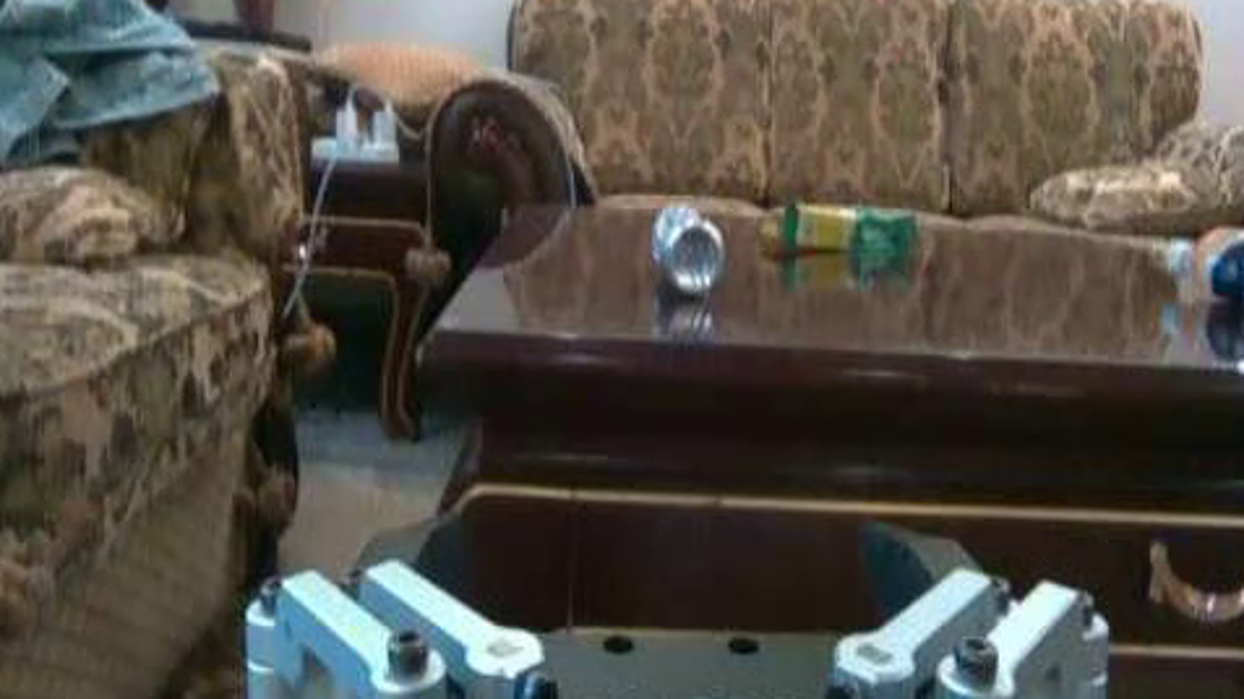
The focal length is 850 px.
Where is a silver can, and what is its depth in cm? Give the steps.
Pixel: (687, 243)
Opposite edges: (653, 251), (723, 251)
Size in pixels = 723 − 653 = 70 px
Real size ≈ 6.8 cm
Depth = focal length × real size / size in pixels = 850 × 6.8 / 70 = 82.6 cm
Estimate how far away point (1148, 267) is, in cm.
107.7
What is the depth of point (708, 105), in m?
2.48
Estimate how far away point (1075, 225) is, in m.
2.12
